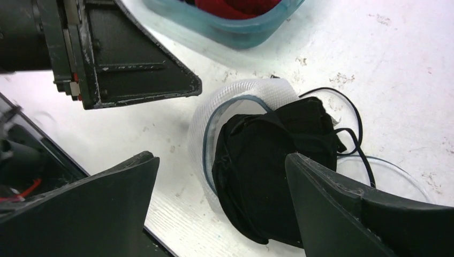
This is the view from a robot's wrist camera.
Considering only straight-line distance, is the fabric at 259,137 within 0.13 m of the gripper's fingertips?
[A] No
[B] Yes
B
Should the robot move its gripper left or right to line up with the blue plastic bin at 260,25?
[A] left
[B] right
B
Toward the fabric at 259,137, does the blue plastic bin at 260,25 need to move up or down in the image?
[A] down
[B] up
A
